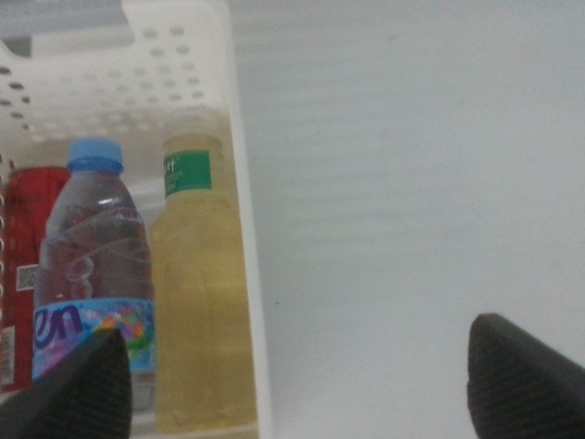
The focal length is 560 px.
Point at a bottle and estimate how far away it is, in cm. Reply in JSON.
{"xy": [94, 284], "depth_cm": 29.2}
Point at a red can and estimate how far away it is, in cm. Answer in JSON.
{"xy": [36, 183], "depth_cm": 37.0}
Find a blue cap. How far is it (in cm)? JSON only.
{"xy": [94, 153], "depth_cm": 32.9}
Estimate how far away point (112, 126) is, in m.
0.390
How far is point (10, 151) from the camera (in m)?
0.385
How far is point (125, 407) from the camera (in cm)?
11.6
